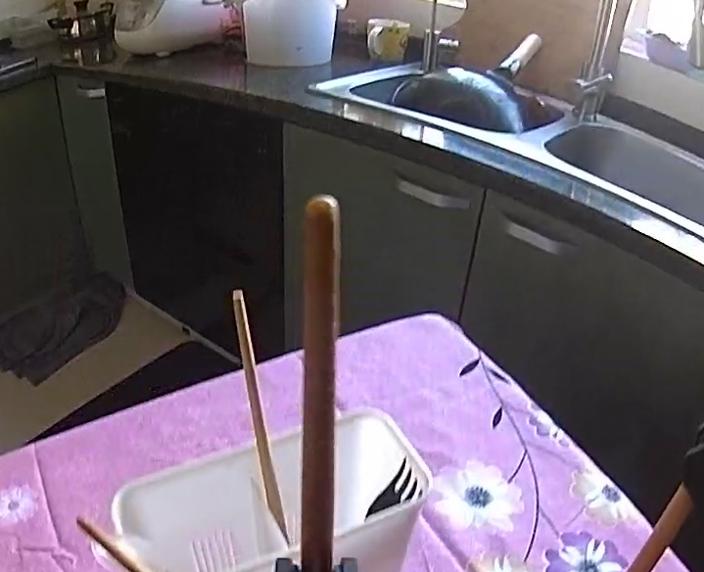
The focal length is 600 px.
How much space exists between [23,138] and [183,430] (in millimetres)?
1404

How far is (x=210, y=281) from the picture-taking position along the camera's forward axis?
1.459 meters

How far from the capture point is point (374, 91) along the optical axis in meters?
1.131

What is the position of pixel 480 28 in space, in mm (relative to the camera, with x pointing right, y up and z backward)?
(290, 596, -1265)

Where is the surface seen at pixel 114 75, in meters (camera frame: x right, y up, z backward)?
(-0.550, 0.535, -1.321)

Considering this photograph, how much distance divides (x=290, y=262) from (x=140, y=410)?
2.435ft

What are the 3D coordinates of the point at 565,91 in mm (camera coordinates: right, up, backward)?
(440, 425, -1165)

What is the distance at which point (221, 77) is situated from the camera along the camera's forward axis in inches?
46.25

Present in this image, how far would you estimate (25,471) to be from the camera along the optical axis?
440 millimetres

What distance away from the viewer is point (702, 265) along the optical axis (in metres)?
0.672

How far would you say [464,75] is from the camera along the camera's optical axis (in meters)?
1.075

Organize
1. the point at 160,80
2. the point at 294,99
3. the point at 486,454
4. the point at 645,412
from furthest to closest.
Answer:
the point at 160,80 > the point at 294,99 > the point at 645,412 > the point at 486,454

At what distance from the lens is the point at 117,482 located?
0.439 metres

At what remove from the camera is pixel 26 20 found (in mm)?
1731

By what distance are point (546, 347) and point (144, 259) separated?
115.3cm

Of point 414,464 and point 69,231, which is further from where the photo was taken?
point 69,231

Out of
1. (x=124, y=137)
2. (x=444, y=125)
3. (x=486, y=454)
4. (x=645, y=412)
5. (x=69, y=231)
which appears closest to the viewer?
(x=486, y=454)

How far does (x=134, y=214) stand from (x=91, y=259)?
428mm

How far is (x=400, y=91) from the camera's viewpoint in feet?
3.672

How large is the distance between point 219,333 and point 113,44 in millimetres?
924

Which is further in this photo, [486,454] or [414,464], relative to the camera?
[486,454]

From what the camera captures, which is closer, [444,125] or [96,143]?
[444,125]

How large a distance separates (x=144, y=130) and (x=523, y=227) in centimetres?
93.8
